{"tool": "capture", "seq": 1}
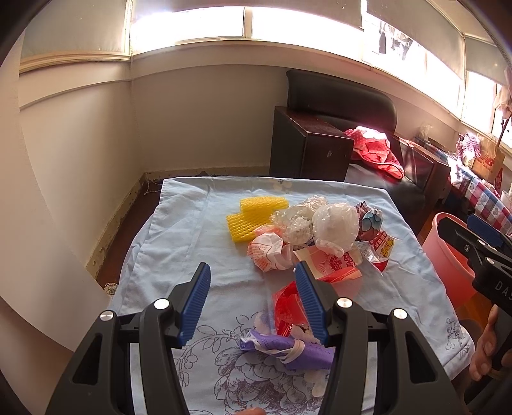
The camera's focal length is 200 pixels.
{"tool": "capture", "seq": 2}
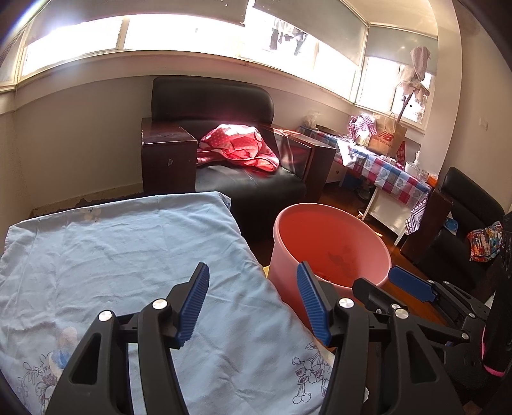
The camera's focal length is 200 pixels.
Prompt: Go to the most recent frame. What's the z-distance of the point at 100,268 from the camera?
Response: roughly 21.9 cm

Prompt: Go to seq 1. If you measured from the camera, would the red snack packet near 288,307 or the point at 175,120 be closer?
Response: the red snack packet near 288,307

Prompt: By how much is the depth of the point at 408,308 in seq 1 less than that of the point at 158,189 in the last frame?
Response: 39.7 cm

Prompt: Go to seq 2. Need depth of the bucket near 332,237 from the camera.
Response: roughly 42.2 cm

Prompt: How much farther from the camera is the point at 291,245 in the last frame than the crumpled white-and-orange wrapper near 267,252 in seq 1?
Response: 18.3 cm

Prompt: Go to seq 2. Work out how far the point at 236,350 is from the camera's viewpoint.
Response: roughly 17.5 cm

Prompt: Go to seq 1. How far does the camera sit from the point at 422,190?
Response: roughly 74.7 cm

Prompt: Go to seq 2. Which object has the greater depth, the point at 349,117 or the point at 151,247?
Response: the point at 349,117

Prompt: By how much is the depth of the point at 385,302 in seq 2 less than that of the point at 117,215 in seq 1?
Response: 84.3 cm

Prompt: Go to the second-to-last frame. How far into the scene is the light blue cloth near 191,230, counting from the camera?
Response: roughly 30.6 cm

